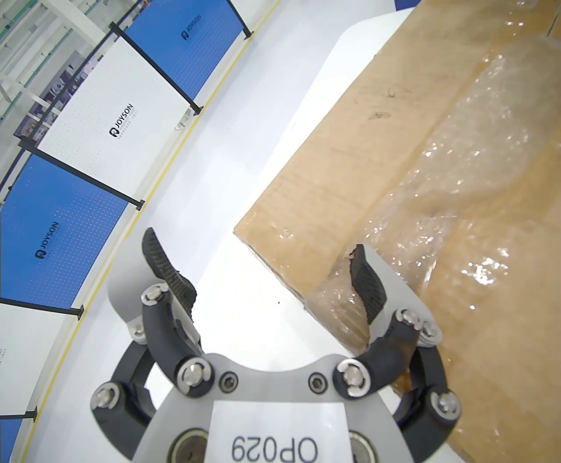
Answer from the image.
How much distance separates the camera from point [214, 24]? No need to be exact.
242 centimetres
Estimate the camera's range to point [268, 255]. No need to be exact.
13 centimetres
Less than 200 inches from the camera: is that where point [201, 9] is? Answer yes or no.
yes
